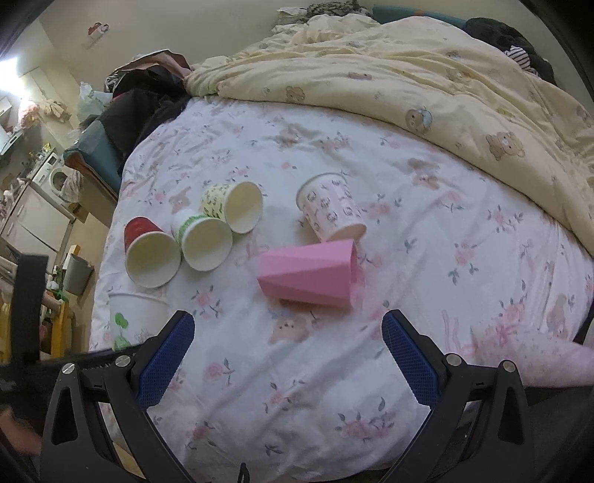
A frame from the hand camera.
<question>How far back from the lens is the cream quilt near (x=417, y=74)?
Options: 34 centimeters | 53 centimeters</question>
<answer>34 centimeters</answer>
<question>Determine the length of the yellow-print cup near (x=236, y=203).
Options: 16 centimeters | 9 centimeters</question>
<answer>9 centimeters</answer>
